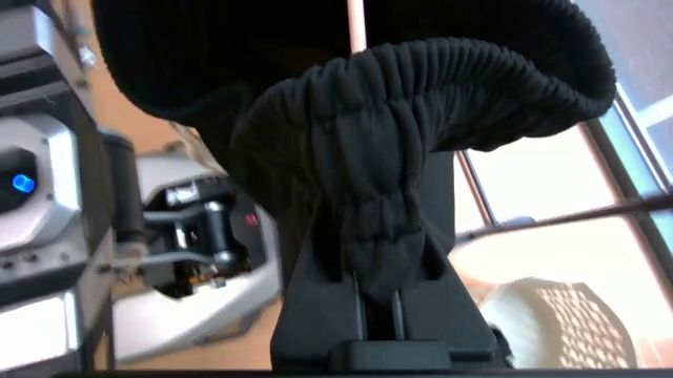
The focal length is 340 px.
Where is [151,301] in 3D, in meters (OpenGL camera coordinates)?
(-0.513, -0.322, -0.925)

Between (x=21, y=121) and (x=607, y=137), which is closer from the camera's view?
(x=21, y=121)

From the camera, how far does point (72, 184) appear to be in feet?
1.165

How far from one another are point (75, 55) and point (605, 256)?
55.96 inches

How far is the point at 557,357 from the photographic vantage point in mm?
976

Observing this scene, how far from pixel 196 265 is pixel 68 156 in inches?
30.30

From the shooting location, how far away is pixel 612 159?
110.8 centimetres

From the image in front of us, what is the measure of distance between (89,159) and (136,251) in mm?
149

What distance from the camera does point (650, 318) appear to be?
1045mm

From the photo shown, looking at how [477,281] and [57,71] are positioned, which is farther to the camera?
[477,281]

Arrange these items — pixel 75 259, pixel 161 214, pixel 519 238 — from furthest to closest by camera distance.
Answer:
pixel 519 238 → pixel 161 214 → pixel 75 259

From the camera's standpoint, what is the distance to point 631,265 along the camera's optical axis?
1072 mm

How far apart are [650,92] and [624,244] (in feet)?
1.561

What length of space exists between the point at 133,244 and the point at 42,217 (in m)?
0.126

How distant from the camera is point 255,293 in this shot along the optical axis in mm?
913

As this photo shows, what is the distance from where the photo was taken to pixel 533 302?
1015 millimetres

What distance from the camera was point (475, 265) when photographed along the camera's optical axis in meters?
1.110

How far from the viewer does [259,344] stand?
1136 mm

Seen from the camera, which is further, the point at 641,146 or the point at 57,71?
the point at 641,146

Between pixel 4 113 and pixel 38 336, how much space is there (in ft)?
0.815

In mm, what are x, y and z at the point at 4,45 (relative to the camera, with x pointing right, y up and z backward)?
(-360, 152, -361)

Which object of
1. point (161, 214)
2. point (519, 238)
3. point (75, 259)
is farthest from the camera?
point (519, 238)

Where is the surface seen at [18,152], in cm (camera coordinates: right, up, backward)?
(-34.5, 3.6, -35.9)
